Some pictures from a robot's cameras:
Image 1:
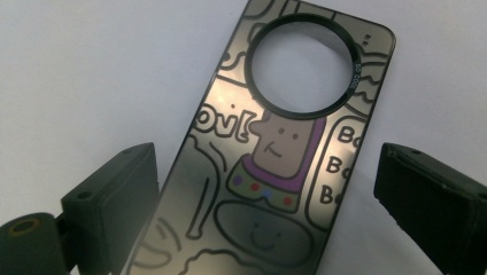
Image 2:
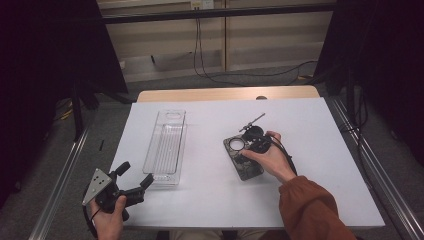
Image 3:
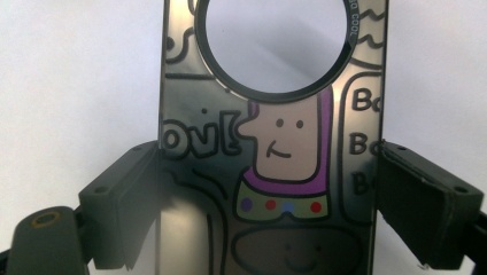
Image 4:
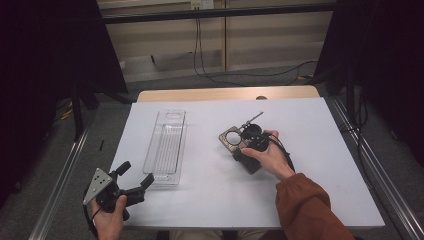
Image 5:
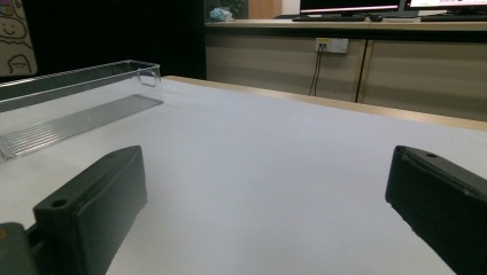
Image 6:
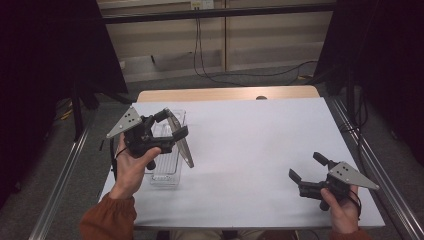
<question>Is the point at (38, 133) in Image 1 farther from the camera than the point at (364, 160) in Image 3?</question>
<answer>yes</answer>
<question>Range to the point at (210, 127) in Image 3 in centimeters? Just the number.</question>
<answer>7.6</answer>
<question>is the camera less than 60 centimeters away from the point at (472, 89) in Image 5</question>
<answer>no</answer>
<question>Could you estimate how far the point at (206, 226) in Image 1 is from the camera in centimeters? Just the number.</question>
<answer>11.3</answer>
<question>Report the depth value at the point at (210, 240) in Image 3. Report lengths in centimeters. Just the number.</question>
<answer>7.8</answer>
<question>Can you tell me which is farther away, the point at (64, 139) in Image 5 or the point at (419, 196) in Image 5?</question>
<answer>point at (64, 139) in Image 5</answer>
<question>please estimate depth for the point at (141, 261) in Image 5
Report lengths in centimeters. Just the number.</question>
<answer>18.1</answer>
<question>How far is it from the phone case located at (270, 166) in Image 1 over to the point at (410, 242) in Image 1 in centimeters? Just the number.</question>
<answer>7.4</answer>
